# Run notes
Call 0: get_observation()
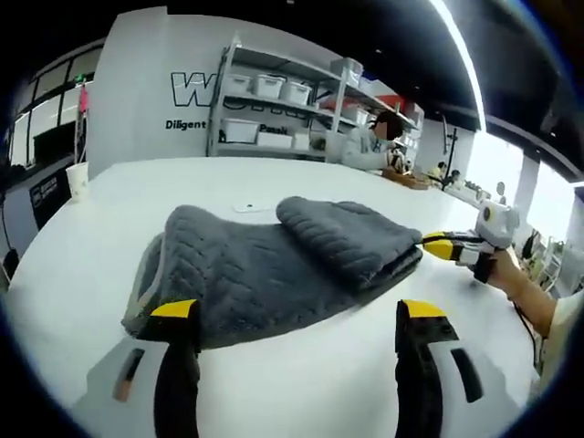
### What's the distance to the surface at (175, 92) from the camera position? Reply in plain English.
The range from the camera to the surface at (175, 92) is 1.608 m.

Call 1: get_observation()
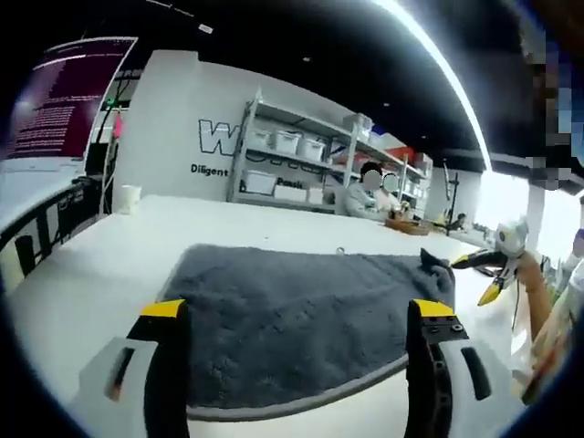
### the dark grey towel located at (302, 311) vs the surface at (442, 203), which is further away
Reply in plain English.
In terms of distance to the camera, between the dark grey towel located at (302, 311) and the surface at (442, 203) the larger belongs to the surface at (442, 203).

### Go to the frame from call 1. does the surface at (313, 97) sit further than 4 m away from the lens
no

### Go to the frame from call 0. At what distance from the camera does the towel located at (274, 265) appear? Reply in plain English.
The towel located at (274, 265) lies at roughly 0.201 m from the camera.

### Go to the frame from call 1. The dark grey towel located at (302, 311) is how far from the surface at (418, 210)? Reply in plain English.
The surface at (418, 210) and the dark grey towel located at (302, 311) sit about 5.425 m from each other.

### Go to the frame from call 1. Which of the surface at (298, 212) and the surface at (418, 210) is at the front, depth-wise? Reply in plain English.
The nearer to the camera, of the surface at (298, 212) and the surface at (418, 210), is the surface at (298, 212).

